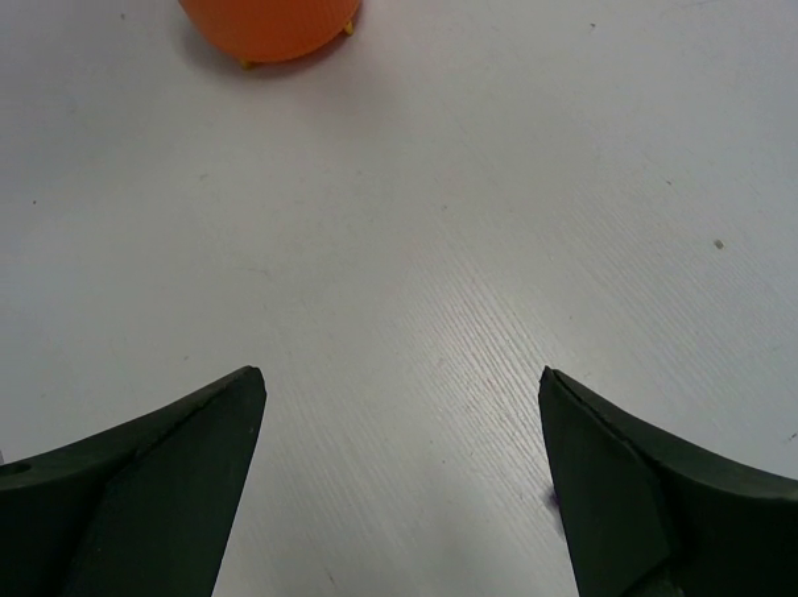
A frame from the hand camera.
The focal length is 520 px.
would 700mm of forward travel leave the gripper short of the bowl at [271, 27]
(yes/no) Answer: No.
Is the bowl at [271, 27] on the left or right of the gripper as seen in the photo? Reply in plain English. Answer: Relative to the gripper, the bowl at [271, 27] is on the left.
